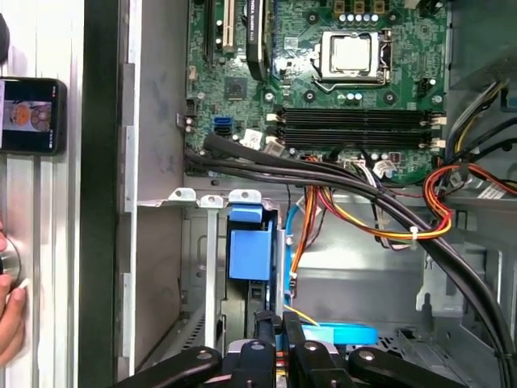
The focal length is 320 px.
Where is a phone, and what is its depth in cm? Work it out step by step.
Position in the image: (33, 129)
Endpoints: (33, 78), (33, 154)
Apparent span = 154 − 78 = 76 px
Real span ≈ 7.9 cm
Depth = focal length × real span / apparent span = 320 × 7.9 / 76 = 33.3 cm
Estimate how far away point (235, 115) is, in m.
0.311
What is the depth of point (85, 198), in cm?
15.9
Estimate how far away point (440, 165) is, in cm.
28.6
